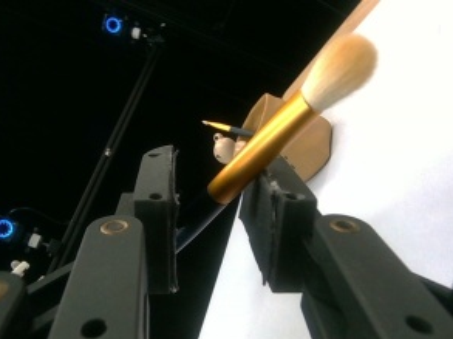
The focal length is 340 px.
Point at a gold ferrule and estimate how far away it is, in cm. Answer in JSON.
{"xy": [294, 115], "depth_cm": 8.5}
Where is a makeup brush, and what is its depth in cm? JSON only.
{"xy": [350, 70], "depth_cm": 7.3}
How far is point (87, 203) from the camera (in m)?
1.131
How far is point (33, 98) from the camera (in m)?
1.146
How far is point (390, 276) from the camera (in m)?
0.058
